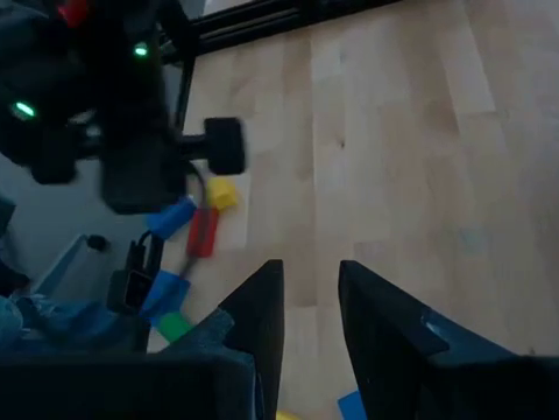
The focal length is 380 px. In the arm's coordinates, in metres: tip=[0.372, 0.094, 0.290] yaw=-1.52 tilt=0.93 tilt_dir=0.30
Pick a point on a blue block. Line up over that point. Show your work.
Blue block: at (170, 287)
Where the gripper would land: (385, 383)
Gap right in the picture ≈ -0.222 m
Gap up in the picture ≈ 0.103 m
Picture right, in the arm's axes = (cos(yaw), sin(yaw)) = (cos(-1.52), sin(-1.52)) = (0.051, -0.999)
Picture up, in the arm's axes = (-sin(yaw), cos(yaw)) = (0.999, 0.051)
Move = gap right × picture right + gap up × picture up = -0.222 × (0.051, -0.999) + 0.103 × (0.999, 0.051) = (0.092, 0.227) m
Target = tip + move = (0.372, 0.094) + (0.092, 0.227) = (0.464, 0.321) m
Length of the move = √(0.092² + 0.227²) = 0.245 m
Lined up to begin with (within 0.02 m)? 0.245 ≥ 0.02, so no
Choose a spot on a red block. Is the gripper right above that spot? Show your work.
Red block: at (198, 250)
Where the gripper would land: (385, 383)
Gap right in the picture ≈ -0.202 m
Gap up in the picture ≈ 0.155 m
Picture right, in the arm's axes = (cos(yaw), sin(yaw)) = (cos(-1.52), sin(-1.52)) = (0.051, -0.999)
Picture up, in the arm's axes = (-sin(yaw), cos(yaw)) = (0.999, 0.051)
Move = gap right × picture right + gap up × picture up = -0.202 × (0.051, -0.999) + 0.155 × (0.999, 0.051) = (0.145, 0.210) m
Target = tip + move = (0.372, 0.094) + (0.145, 0.210) = (0.517, 0.304) m
Length of the move = √(0.145² + 0.210²) = 0.255 m
Lined up (within 0.02 m)? 0.255 ≥ 0.02, so no
